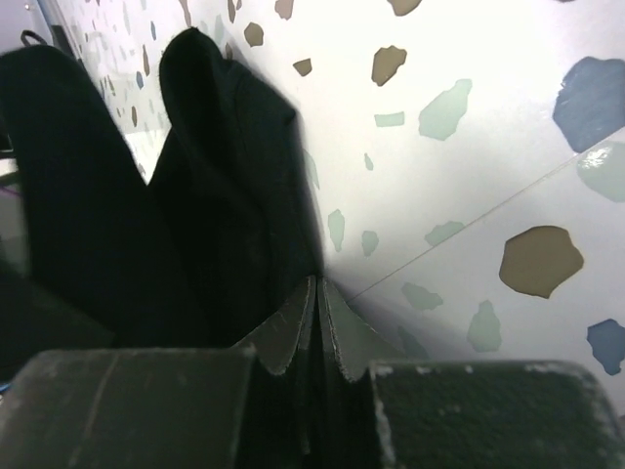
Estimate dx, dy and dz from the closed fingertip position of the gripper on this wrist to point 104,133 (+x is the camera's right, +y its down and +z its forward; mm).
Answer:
(-84, -60, 1)

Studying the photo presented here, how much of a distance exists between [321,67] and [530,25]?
0.206 ft

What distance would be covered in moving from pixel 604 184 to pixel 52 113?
169 millimetres

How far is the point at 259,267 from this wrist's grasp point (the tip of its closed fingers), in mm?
28

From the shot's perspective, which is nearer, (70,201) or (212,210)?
(70,201)

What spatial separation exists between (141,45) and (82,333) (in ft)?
0.674

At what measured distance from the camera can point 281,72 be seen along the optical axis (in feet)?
0.443

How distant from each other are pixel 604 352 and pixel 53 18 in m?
0.618

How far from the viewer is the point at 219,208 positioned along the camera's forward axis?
0.171 meters

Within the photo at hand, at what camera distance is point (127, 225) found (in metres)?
0.145

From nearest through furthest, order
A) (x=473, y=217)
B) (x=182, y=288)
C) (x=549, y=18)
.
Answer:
(x=549, y=18), (x=473, y=217), (x=182, y=288)

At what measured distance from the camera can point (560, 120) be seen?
0.232 feet

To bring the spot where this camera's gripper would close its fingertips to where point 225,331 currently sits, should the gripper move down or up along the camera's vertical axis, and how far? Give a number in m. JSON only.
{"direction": "down", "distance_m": 0.024}

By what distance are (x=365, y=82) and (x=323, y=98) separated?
1.9cm

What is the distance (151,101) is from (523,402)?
0.285 meters

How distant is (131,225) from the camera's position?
14.6cm

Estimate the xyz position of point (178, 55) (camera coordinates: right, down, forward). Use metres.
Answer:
(-0.057, -0.075, 0.153)

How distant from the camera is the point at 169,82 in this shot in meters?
0.153

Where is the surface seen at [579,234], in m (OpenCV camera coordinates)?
(0.050, -0.001, 0.074)

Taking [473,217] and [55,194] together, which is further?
[55,194]

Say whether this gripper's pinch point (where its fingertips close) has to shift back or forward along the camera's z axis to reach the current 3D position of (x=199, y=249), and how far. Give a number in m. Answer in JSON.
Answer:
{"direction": "forward", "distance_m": 0.038}

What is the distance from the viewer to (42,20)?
50.6cm

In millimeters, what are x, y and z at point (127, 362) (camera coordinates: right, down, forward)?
(-17, 11, 34)

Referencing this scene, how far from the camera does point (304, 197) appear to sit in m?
0.145

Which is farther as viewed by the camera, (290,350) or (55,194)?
(55,194)

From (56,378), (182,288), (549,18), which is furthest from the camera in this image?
(182,288)

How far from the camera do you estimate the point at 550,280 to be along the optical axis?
0.081 m
